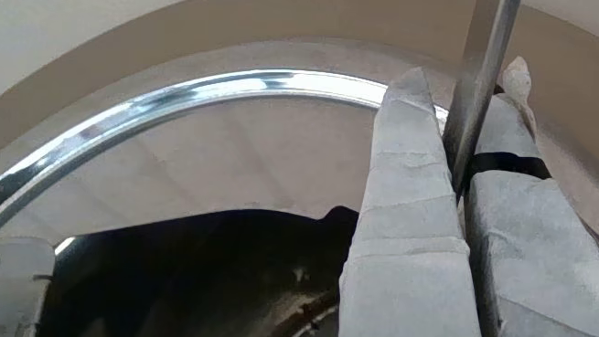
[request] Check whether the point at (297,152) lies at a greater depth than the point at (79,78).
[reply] no
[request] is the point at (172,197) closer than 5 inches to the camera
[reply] no
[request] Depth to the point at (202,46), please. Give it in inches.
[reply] approximately 7.6 inches
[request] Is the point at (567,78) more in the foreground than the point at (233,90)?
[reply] yes
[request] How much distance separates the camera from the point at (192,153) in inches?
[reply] approximately 7.2 inches
